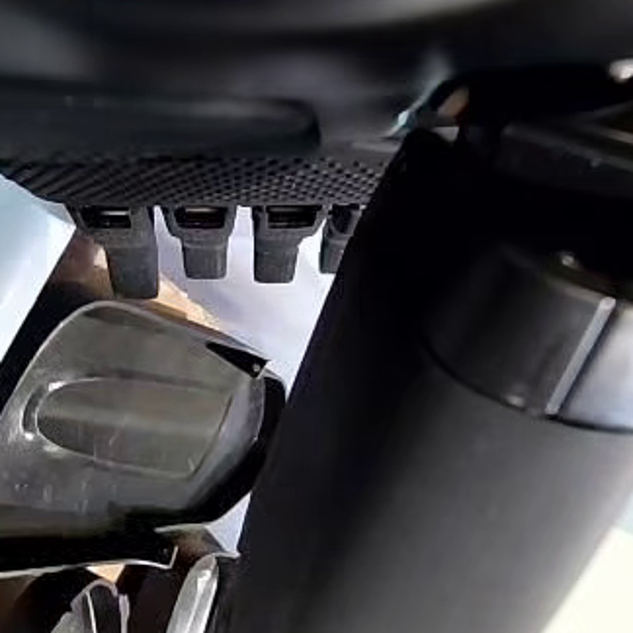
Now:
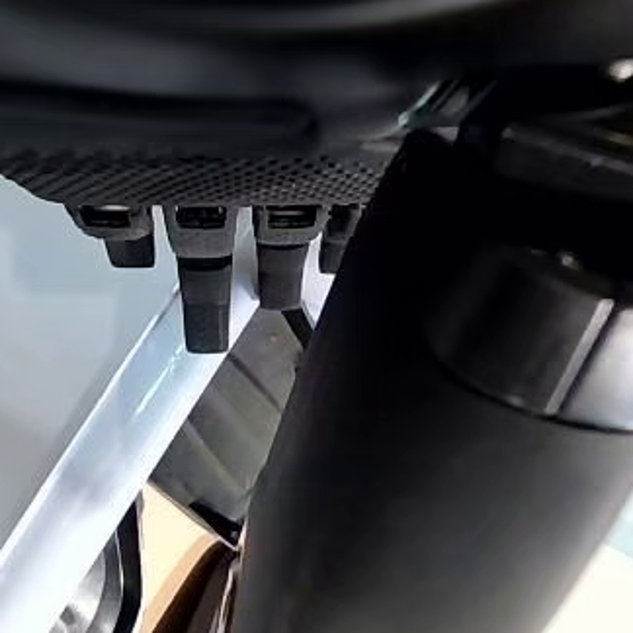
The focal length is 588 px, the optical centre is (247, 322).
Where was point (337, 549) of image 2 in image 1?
on the gripper
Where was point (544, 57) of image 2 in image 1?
on the gripper
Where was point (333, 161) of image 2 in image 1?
on the gripper
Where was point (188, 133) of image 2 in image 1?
on the gripper
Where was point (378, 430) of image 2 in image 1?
on the gripper
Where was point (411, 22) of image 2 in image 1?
on the gripper
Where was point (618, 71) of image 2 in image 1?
on the gripper
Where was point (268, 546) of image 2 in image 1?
on the gripper
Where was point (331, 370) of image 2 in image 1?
on the gripper
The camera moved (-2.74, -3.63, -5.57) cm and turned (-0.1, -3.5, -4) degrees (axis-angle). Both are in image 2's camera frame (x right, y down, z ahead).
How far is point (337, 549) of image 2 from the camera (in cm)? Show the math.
Same point in image 1: it moves with the camera, so can't triangulate
Depth ≈ 6.8 cm
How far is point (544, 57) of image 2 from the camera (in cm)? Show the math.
Same point in image 1: it moves with the camera, so can't triangulate
Depth ≈ 4.9 cm
